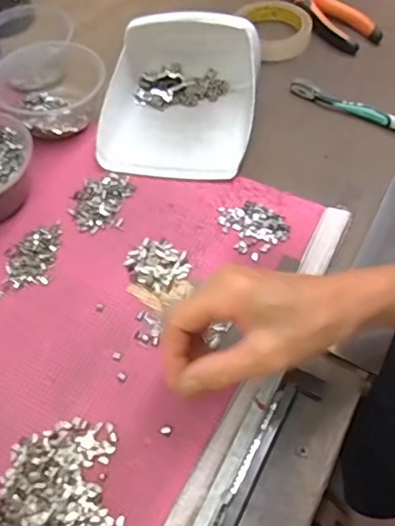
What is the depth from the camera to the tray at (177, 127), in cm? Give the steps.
Edge pixels: (177, 11), (177, 179)
Real size parallel to the image plane ≈ 17.0 cm
Apparent size = 179 - 11 = 168 px
Focal length ≈ 530 px
Depth = focal length · real size / apparent size = 530 · 17.0 / 168 = 53.6 cm
